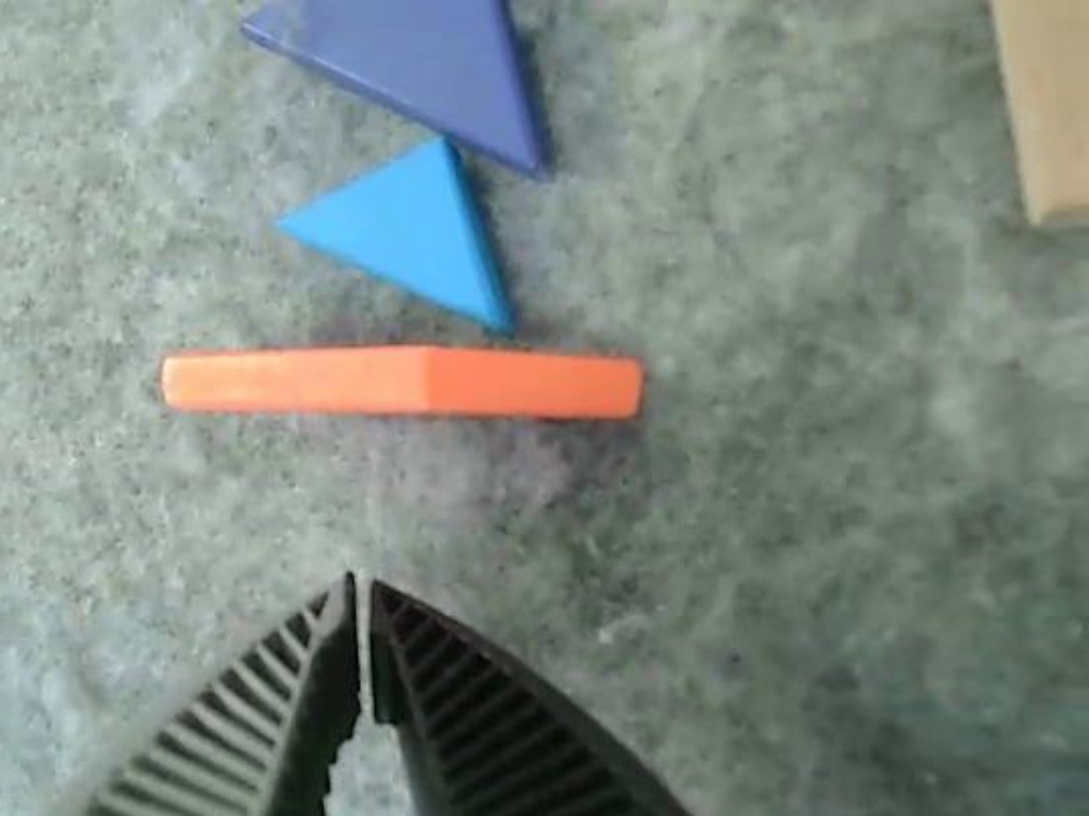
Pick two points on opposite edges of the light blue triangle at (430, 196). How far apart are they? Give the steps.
True span ≈ 2.6 cm
Edges: (392, 280), (453, 148)
Span in pixels = sqrt((453 - 392)^2 + (280 - 148)^2) = 145 px
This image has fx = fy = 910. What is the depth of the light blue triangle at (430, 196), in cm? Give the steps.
Depth = focal length * true span / span in pixels = 910 * 2.6 / 145 = 16.3 cm
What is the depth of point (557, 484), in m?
0.163
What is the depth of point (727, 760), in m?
0.151
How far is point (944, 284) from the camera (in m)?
0.143
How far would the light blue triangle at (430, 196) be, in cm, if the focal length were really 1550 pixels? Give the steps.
Depth = focal length * true span / span in pixels = 1550 * 2.6 / 145 = 27.8 cm
